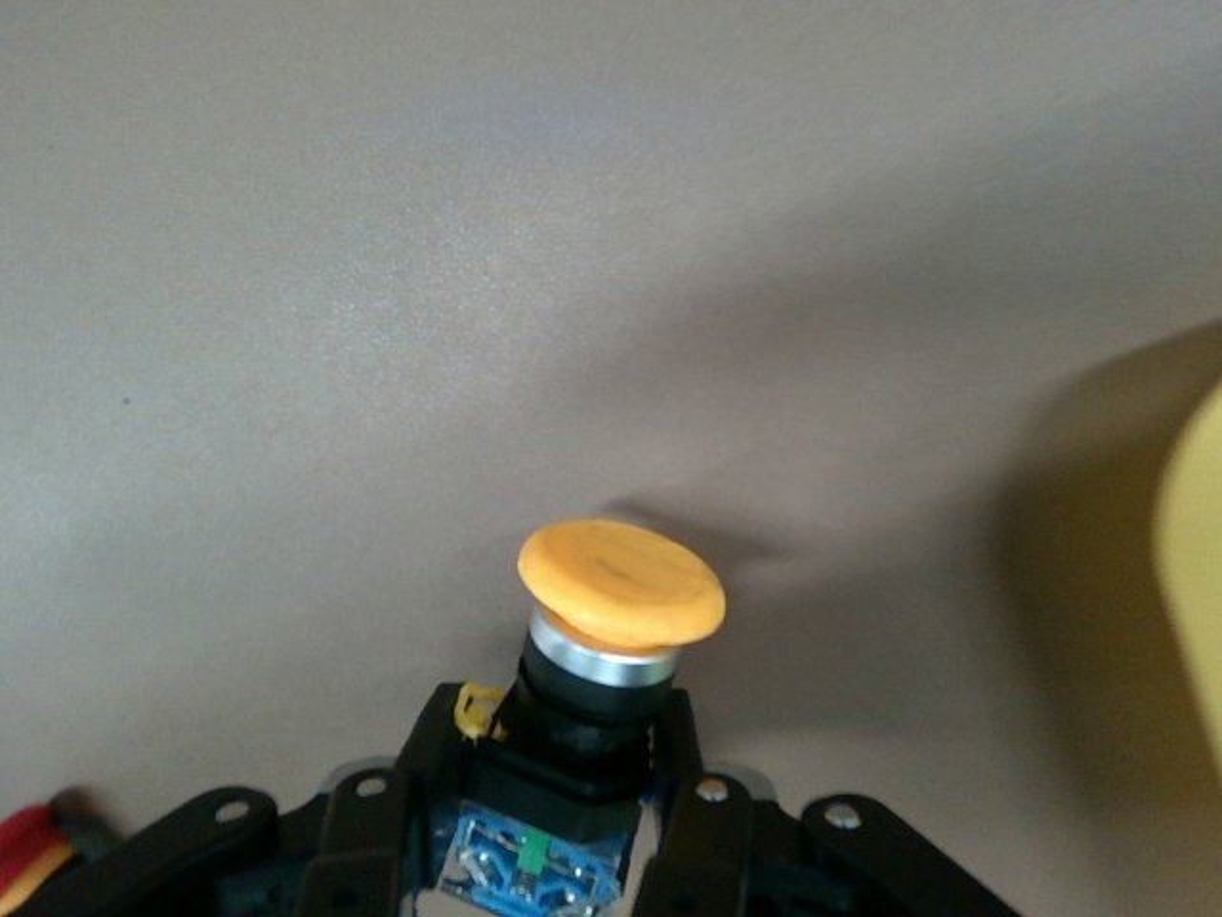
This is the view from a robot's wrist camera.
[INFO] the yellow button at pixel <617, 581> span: 4 cm
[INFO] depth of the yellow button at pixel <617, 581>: 13 cm
